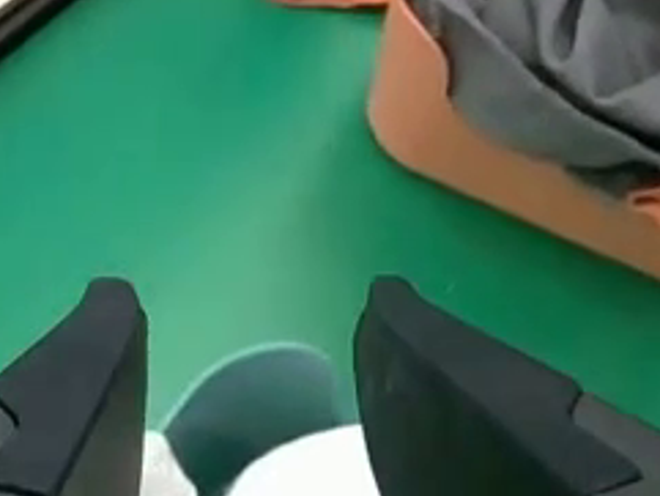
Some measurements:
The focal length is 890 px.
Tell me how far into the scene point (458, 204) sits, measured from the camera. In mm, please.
roughly 564 mm
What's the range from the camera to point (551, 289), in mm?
roughly 548 mm
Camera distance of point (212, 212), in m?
roughly 0.514 m
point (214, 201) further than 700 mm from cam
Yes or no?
no
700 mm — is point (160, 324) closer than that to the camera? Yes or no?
yes
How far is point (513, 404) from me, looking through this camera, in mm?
roughly 76 mm
